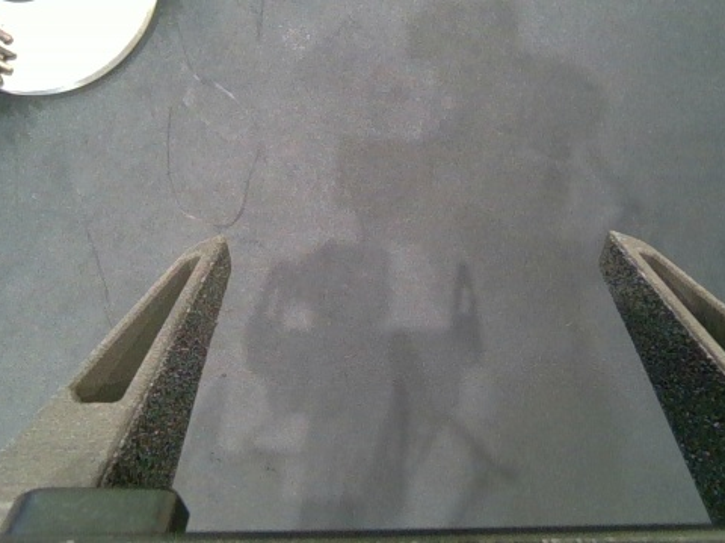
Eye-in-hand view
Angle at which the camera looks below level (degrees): 87 degrees
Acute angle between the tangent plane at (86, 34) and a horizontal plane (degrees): 1 degree
